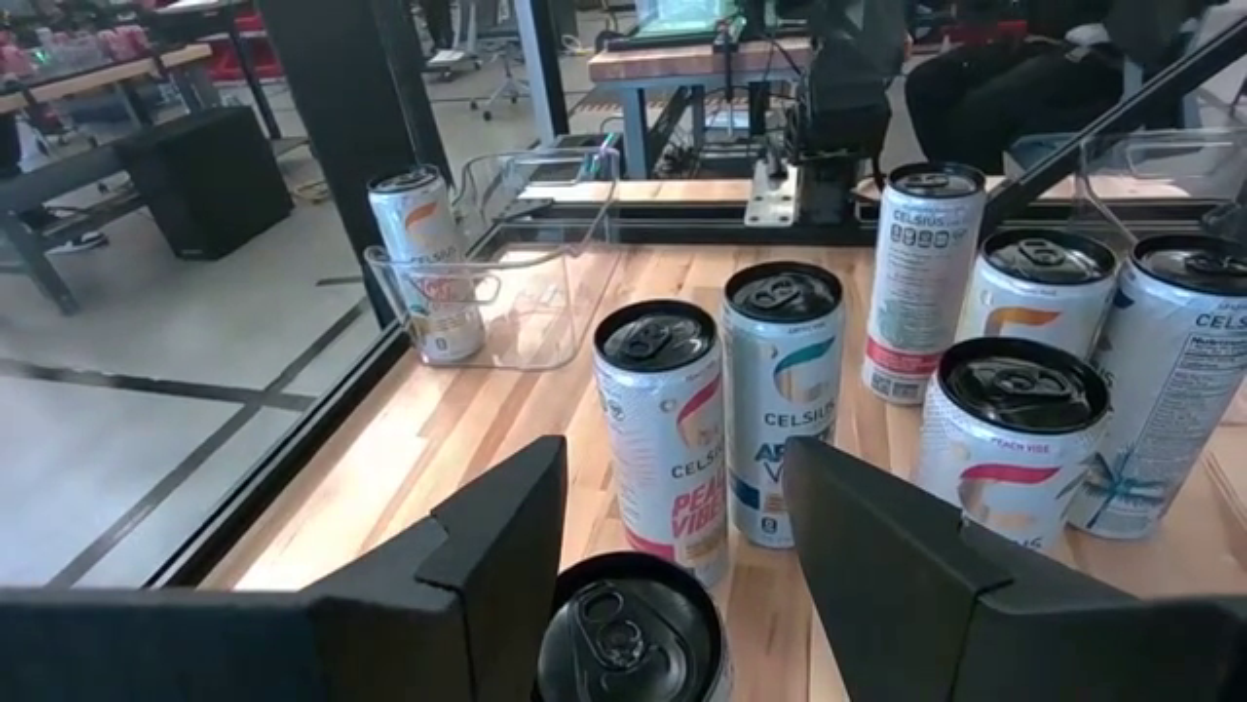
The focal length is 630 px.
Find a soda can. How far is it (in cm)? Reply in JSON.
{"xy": [932, 194], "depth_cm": 36.2}
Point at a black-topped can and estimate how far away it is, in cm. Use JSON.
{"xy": [1045, 270], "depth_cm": 28.5}
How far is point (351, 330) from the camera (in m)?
2.418
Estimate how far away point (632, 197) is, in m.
0.791
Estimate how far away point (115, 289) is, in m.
2.985
